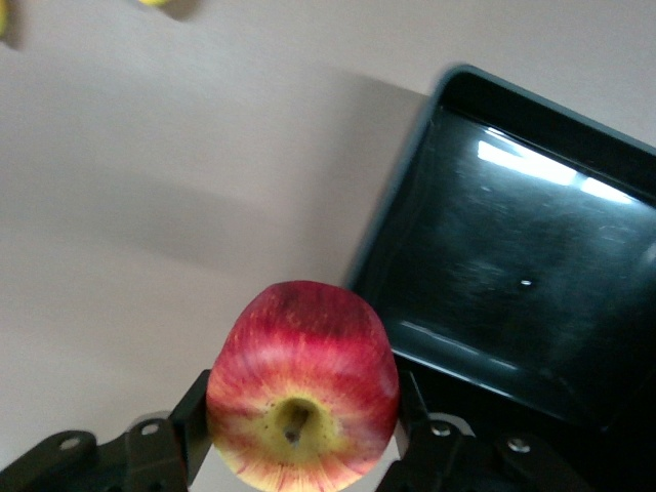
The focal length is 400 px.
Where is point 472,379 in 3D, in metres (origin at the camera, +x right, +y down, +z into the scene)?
(0.136, 0.125, 0.382)

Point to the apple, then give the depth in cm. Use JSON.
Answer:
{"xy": [304, 384], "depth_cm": 12.2}

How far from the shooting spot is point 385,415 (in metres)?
0.127

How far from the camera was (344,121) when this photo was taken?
324mm

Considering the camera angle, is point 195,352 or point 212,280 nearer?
point 212,280

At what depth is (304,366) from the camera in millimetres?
121

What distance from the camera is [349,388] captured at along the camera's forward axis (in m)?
0.122

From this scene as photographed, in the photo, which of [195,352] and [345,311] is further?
[195,352]

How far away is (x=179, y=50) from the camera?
1.043 ft

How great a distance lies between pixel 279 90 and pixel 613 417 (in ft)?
1.426

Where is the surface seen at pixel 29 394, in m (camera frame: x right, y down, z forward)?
(-0.332, 0.158, 0.433)

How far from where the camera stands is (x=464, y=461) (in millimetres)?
104

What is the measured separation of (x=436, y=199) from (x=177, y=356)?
29.6cm

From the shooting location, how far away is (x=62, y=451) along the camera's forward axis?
0.099 m

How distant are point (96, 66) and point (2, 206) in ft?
0.544

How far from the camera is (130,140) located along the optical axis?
0.342 m

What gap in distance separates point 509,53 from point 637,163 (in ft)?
0.396

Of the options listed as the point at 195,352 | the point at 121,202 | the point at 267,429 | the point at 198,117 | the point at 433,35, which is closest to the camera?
the point at 267,429
